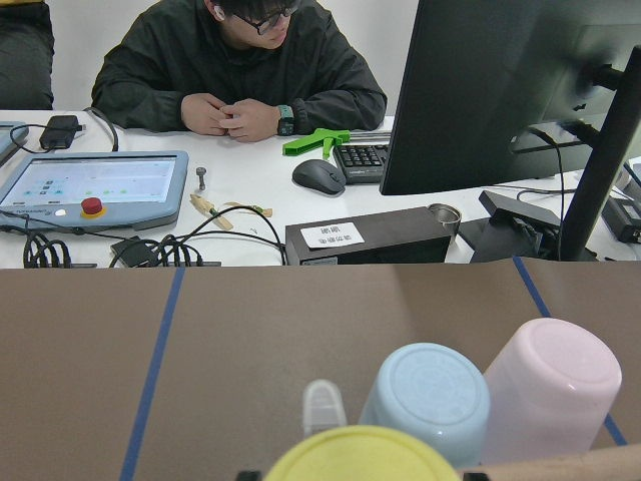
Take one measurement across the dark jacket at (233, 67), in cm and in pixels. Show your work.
Actual size ≈ 62.4 cm
Edges: (103, 67), (368, 67)
Size in pixels = 368 − 103 = 265 px
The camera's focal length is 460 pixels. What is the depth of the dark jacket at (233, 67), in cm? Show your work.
Distance from the camera = focal length × actual size / size in pixels = 460 × 62.4 / 265 = 108.3 cm
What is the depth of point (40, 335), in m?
0.443
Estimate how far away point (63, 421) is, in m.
0.376
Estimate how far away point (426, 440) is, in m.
0.212
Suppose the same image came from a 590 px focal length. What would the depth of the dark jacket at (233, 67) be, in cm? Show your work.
Distance from the camera = focal length × actual size / size in pixels = 590 × 62.4 / 265 = 138.9 cm
